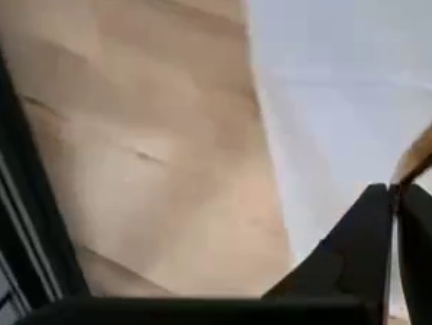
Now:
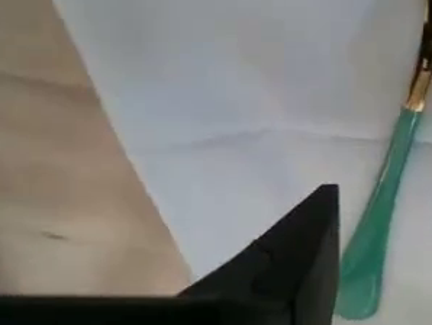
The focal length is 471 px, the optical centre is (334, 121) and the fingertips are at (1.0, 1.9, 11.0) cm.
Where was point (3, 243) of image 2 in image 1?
[93, 153]
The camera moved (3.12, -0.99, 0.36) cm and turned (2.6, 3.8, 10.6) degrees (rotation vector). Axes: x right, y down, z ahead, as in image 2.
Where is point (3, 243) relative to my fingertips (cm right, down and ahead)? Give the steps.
Match in image 1: (93, 153)
Lens distortion: small
With the camera's turn undone = (93, 153) rotated by (-2.6, -3.8, -10.6) degrees = (63, 225)
Disparity in x = 63 − 3 = 60 px
Pixels from centre = 63 − 334 = -271 px
Depth = (focal length × move right − pixels from centre × move ahead) / disparity = (471 × 3.12 − (-271) × 0.36) / 60 = (1469.52 − (-97.56)) / 60 = 1567.08 / 60 = 26.1 cm
Right of the camera ≈ -18.6 cm
Down from the camera ≈ 6.8 cm
From the fingertips = (right, down, depth) − fingertips = (-18.6, 6.8, 26.1) − (1.0, 1.9, 11.0) = (-19.6, 4.9, 15.1) cm
Between the fingers? no
